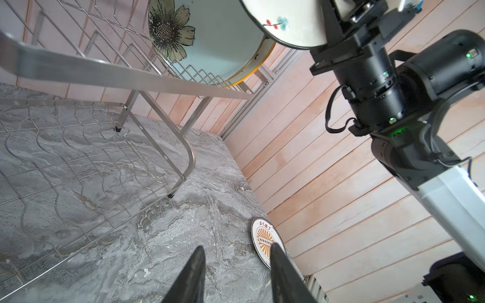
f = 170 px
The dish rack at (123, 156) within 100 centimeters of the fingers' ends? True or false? True
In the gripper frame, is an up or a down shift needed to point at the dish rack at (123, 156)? Down
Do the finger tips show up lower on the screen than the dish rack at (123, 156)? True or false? True
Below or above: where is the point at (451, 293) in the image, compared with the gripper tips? Below
